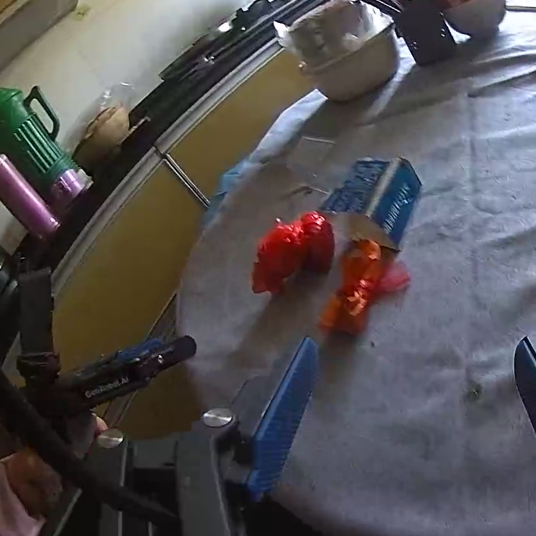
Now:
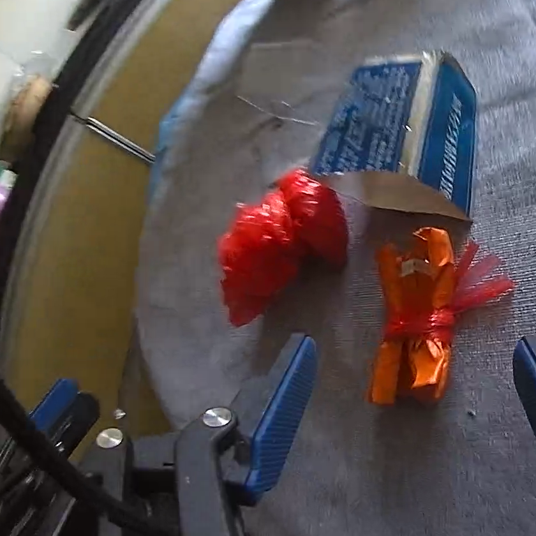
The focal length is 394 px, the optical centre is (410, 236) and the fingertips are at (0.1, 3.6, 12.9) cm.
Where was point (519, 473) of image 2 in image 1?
[391, 377]
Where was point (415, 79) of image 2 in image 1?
[384, 170]
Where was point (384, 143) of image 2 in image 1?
[359, 200]
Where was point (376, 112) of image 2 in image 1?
[359, 184]
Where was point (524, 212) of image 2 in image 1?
[426, 246]
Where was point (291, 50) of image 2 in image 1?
[328, 145]
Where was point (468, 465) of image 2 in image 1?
[363, 371]
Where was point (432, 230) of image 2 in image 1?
[370, 241]
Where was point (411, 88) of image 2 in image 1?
[380, 174]
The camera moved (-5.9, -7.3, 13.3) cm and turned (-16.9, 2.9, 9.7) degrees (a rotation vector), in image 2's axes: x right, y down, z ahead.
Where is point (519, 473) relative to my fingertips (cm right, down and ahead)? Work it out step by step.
Match in image 1: (391, 377)
Lens distortion: too large to triangulate
Depth by eye: about 12.8 cm
Right of the camera: about 4.2 cm
Down from the camera: about 9.2 cm
From the fingertips = (right, down, depth) - fingertips = (4.2, 9.2, 12.8) - (0.1, 3.6, 12.9) = (4.1, 5.6, -0.1) cm
Between the fingers? no
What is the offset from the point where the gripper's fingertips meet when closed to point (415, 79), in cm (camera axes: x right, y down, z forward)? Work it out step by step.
Match in image 1: (384, 170)
Lens distortion: small
Without the rotation = (384, 170) rotated by (16.9, -2.9, -9.7) degrees = (338, 48)
Parallax in x = 338 - 415 = -77 px
Pixels from centre = 338 - 410 = -72 px
Depth = (focal length * move right - pixels from centre * move ahead) / parallax = (394 * (-5.9) - (-72) * 13.3) / (-77) = (-2324.6 - (-957.6)) / (-77) = -1367 / (-77) = 17.8 cm
Right of the camera: about 0.2 cm
Down from the camera: about -7.5 cm
From the fingertips = (right, down, depth) - fingertips = (0.2, -7.5, 17.8) - (0.1, 3.6, 12.9) = (0.1, -11.1, 4.9) cm
Between the fingers? no
